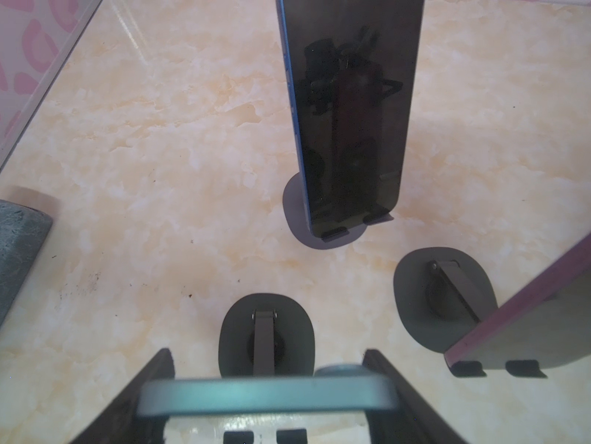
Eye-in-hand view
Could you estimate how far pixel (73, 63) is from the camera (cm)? 30.0 centimeters.
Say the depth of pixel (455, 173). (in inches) 10.6 inches.
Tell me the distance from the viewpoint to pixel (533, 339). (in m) 0.144 meters.
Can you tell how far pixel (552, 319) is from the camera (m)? 0.127 meters.
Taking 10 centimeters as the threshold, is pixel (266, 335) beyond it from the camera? Yes.
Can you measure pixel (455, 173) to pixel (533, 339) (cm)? 16.6 centimeters.
